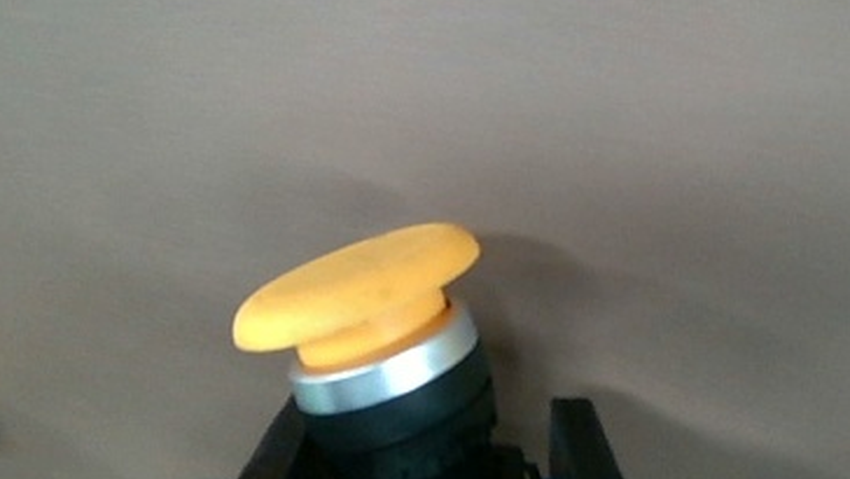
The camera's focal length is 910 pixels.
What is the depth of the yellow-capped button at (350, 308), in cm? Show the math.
True size ~ 3.5 cm
Edges: (254, 350), (477, 254)
Size in pixels = sqrt((477 - 254)**2 + (350 - 254)**2) = 243 px
Depth = focal length * true size / size in pixels = 910 * 3.5 / 243 = 13.1 cm
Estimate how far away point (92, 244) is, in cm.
17.9
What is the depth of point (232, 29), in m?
0.171
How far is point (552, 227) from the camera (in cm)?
16.8
